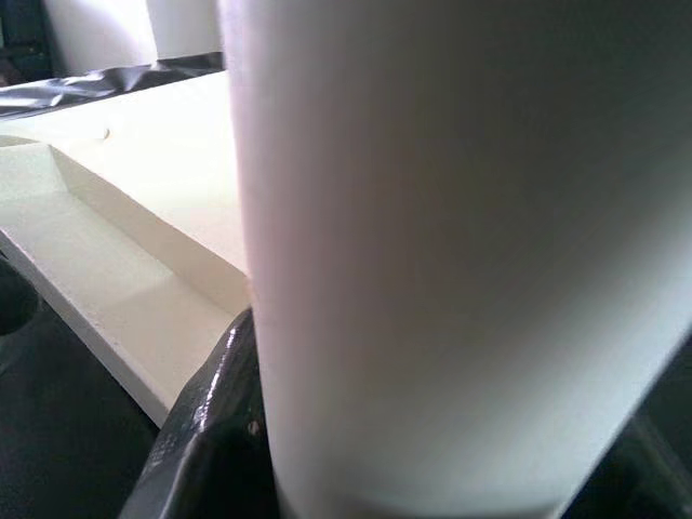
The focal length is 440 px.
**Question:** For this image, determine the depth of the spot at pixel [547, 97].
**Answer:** The camera is 3.7 cm from the spot at pixel [547, 97].

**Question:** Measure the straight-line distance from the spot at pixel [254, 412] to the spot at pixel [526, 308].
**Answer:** It comes to 3.8 cm.

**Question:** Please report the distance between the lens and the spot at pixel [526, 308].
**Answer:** It's roughly 4.7 cm from the lens.

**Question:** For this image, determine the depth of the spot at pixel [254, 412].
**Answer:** 6.1 cm from the camera.

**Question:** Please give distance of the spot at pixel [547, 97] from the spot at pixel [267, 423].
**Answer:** Just about 5.3 cm.

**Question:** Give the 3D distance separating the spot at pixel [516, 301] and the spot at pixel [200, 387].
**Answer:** That's roughly 4.5 cm.

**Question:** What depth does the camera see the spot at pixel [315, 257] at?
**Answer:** I'd estimate 5.0 cm.

